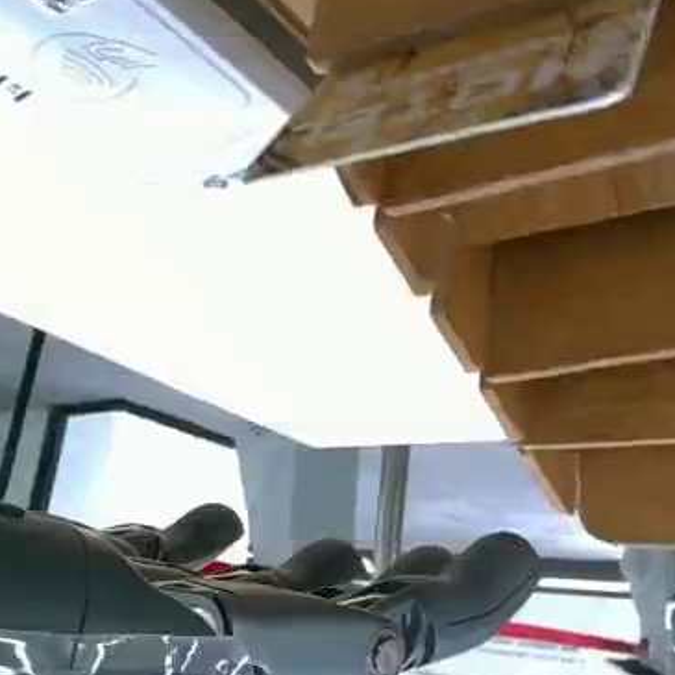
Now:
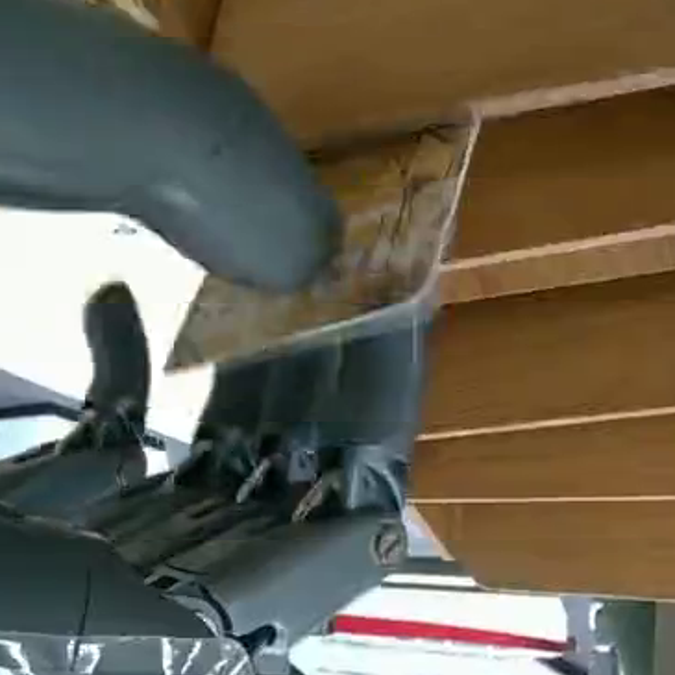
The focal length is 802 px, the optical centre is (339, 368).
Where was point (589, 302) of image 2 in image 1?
out of view
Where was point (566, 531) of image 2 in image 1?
out of view
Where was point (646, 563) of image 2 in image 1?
out of view
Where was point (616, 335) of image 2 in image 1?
out of view
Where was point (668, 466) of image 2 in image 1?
out of view
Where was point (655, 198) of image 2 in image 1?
out of view
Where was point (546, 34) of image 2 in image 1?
out of view
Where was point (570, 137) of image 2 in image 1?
out of view
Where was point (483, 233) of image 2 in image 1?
[638, 126]
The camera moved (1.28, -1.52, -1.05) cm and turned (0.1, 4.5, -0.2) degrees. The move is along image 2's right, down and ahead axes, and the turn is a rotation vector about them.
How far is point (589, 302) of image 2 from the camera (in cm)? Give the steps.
In image 1: out of view, so can't triangulate
Estimated depth ≈ 17.6 cm
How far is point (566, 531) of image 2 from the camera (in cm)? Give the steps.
In image 1: out of view, so can't triangulate
Estimated depth ≈ 21.3 cm
